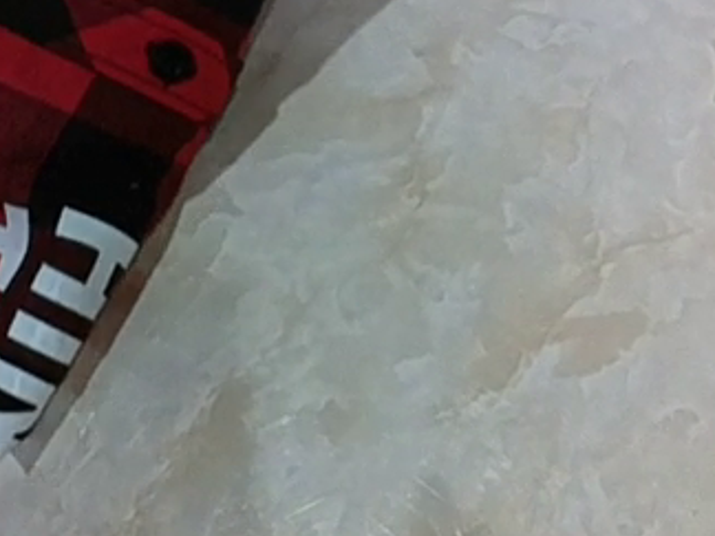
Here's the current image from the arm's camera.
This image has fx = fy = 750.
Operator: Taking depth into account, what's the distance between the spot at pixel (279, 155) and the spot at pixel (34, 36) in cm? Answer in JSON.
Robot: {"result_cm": 8.6}
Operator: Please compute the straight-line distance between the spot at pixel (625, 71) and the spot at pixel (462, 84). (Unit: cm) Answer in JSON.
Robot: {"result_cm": 5.5}
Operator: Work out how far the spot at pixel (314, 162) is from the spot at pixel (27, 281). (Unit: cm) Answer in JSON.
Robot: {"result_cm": 9.5}
